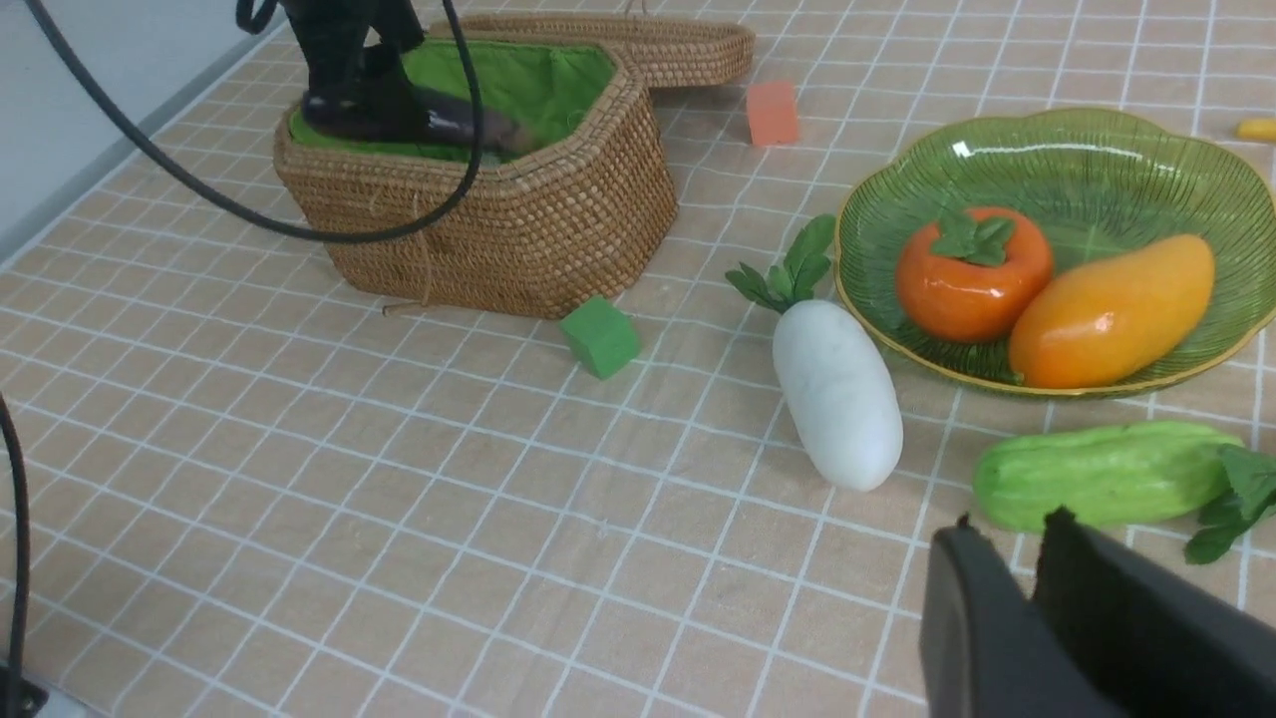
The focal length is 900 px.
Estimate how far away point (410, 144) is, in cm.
58.4
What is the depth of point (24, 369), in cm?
73.8
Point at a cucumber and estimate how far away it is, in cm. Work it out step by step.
Pixel: (1131, 472)
Opposite edges: (1103, 426), (1115, 524)
Span in pixels = √((1115 − 1103)² + (524 − 426)²) = 99 px
Physical span ≈ 4.6 cm
Distance = focal length × physical span / span in pixels = 900 × 4.6 / 99 = 41.8 cm
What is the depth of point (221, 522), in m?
0.58
